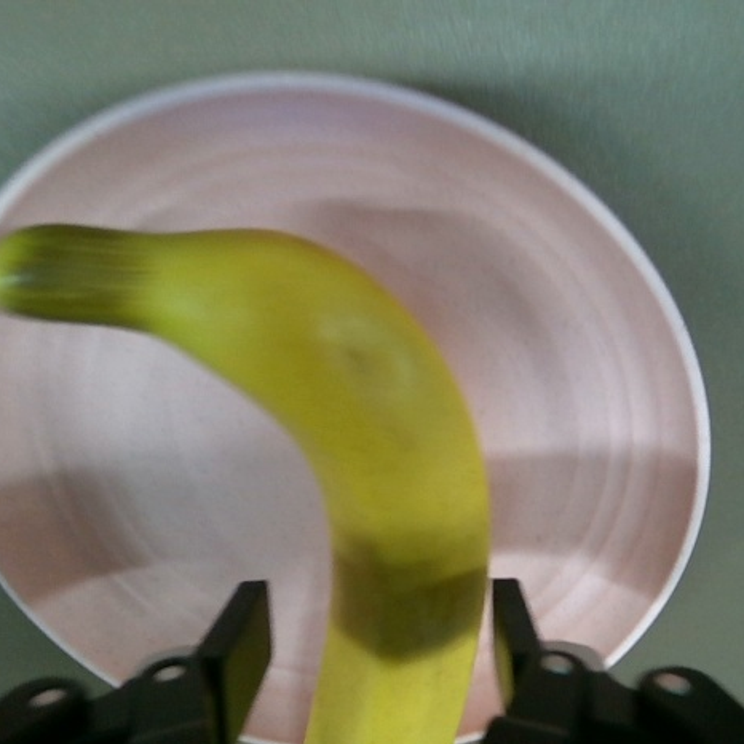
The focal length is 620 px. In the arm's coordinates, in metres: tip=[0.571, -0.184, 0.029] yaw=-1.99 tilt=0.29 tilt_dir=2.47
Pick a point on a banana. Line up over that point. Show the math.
Banana: pixel (368, 465)
Spot straight below the gripper: (379, 610)
Gap right in the picture ≈ 0.001 m
Gap up in the picture ≈ 0.054 m
Picture right, in the arm's axes = (cos(yaw), sin(yaw)) = (cos(-1.99), sin(-1.99)) = (-0.407, -0.913)
Picture up, in the arm's axes = (-sin(yaw), cos(yaw)) = (0.913, -0.407)
Move = gap right · picture right + gap up · picture up = 0.001 · (-0.407, -0.913) + 0.054 · (0.913, -0.407) = (0.049, -0.023) m
New position = tip + move = (0.571, -0.184) + (0.049, -0.023) = (0.620, -0.207) m
Distance to move = √(0.049² + (-0.023)²) = 0.054 m
Already lined up (within 0.02 m)? 0.054 ≥ 0.02, so no
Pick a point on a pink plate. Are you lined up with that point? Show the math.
Pink plate: pixel (577, 385)
Spot straight below the gripper: (379, 610)
Gap right in the picture ≈ 0.052 m
Gap up in the picture ≈ 0.054 m
Picture right, in the arm's axes = (cos(yaw), sin(yaw)) = (cos(-1.99), sin(-1.99)) = (-0.407, -0.913)
Picture up, in the arm's axes = (-sin(yaw), cos(yaw)) = (0.913, -0.407)
Move = gap right · picture right + gap up · picture up = 0.052 · (-0.407, -0.913) + 0.054 · (0.913, -0.407) = (0.028, -0.069) m
New position = tip + move = (0.571, -0.184) + (0.028, -0.069) = (0.599, -0.253) m
Distance to move = √(0.028² + (-0.069)²) = 0.074 m
Lined up (within 0.02 m)? 0.074 ≥ 0.02, so no
